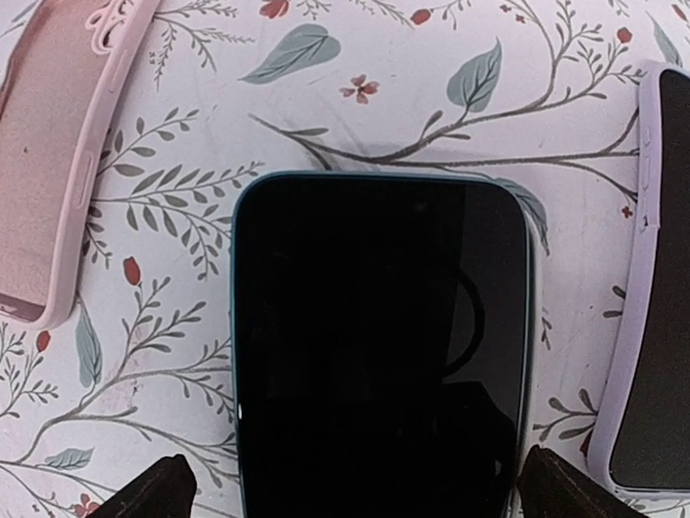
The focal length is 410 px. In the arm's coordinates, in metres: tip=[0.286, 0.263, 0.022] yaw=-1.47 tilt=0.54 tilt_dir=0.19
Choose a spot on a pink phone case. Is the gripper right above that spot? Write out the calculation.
Pink phone case: pixel (52, 110)
Spot straight below the gripper: (356, 478)
Error right in the image ≈ -0.119 m
Error up in the image ≈ 0.124 m
Image right, in the arm's axes = (cos(yaw), sin(yaw)) = (cos(-1.47), sin(-1.47)) = (0.101, -0.995)
Image up, in the arm's axes = (-sin(yaw), cos(yaw)) = (0.995, 0.101)
Move = error right × image right + error up × image up = -0.119 × (0.101, -0.995) + 0.124 × (0.995, 0.101) = (0.111, 0.131) m
New position = tip + move = (0.286, 0.263) + (0.111, 0.131) = (0.397, 0.394) m
Distance to move = √(0.111² + 0.131²) = 0.172 m
Lined up (within 0.02 m)? 0.172 ≥ 0.02, so no
